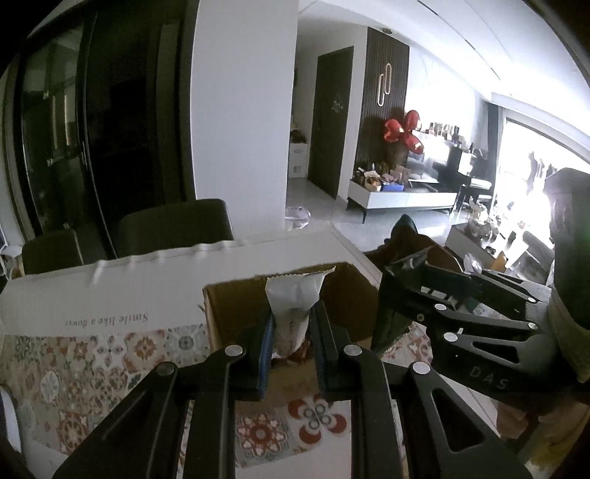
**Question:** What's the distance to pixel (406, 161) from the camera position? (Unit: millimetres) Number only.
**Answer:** 2426

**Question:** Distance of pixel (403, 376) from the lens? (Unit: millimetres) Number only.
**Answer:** 65

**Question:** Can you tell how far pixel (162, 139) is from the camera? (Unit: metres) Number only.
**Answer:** 1.105

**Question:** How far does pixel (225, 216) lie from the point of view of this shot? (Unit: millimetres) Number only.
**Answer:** 677

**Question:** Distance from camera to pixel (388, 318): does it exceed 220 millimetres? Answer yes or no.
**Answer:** no

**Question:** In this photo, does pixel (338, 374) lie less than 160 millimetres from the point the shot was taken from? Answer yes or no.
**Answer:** yes

